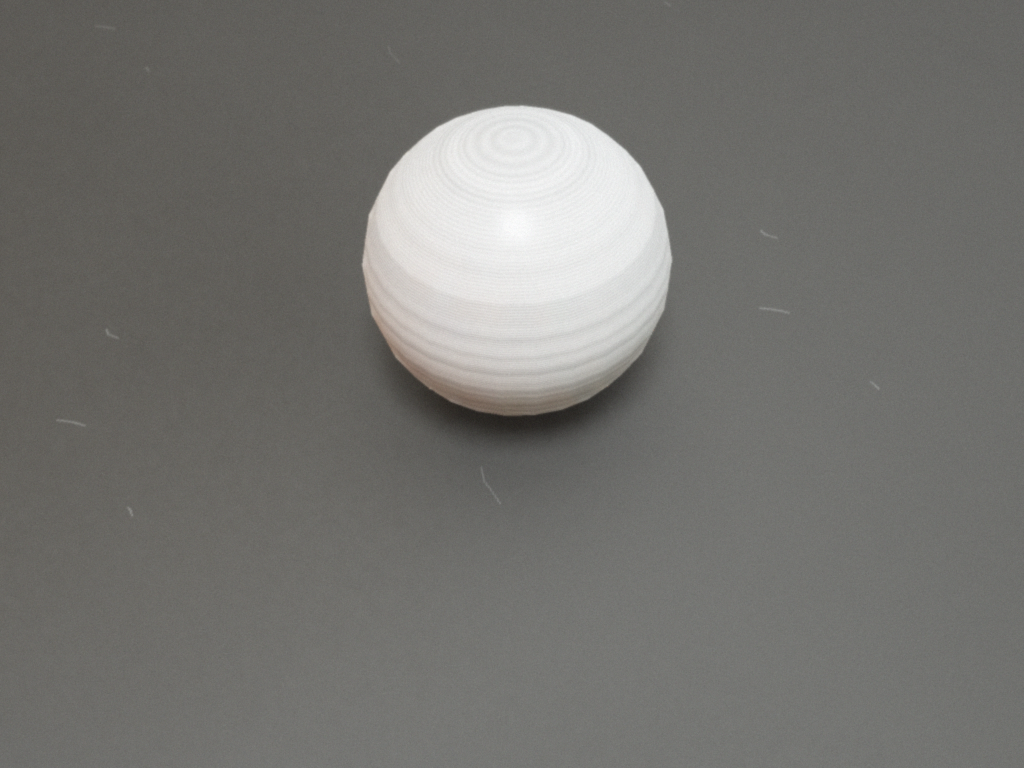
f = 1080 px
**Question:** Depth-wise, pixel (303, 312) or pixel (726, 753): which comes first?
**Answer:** Pixel (726, 753)

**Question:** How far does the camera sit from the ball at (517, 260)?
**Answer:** 0.204 m

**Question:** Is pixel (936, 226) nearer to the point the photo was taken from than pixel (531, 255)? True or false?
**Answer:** False

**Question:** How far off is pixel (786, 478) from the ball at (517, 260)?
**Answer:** 0.082 m

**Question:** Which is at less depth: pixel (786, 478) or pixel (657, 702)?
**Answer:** Pixel (657, 702)

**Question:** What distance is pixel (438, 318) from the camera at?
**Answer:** 0.211 m

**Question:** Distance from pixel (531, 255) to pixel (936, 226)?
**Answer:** 0.142 m

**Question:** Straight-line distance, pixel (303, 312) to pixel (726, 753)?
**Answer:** 0.147 m

